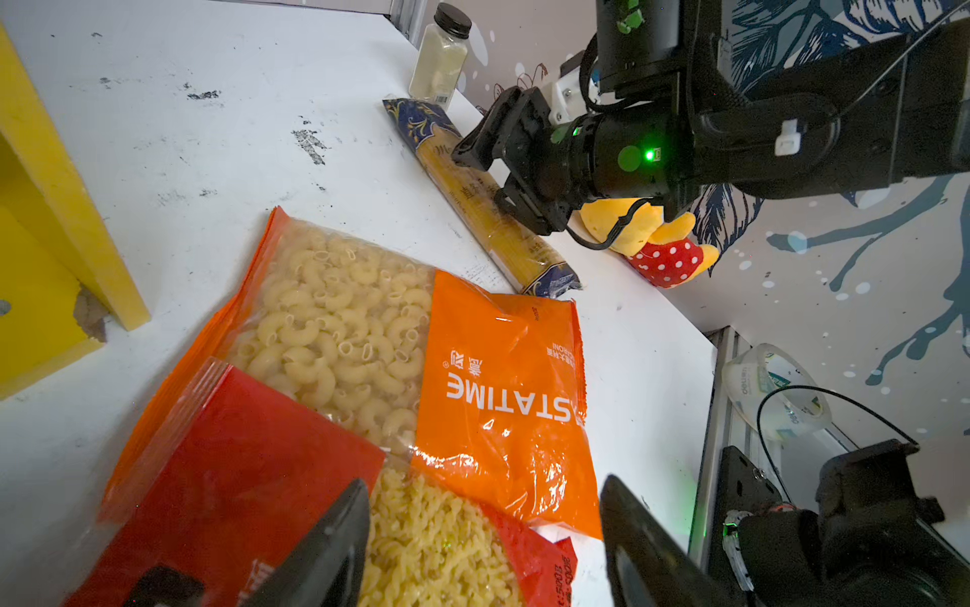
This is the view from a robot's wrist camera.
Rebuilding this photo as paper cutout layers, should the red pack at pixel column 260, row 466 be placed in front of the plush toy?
yes
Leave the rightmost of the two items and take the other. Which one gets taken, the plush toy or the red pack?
the red pack
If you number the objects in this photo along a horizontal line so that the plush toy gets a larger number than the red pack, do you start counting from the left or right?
left
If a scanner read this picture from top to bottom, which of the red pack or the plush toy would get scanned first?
the plush toy
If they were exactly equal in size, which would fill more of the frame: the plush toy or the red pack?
the red pack
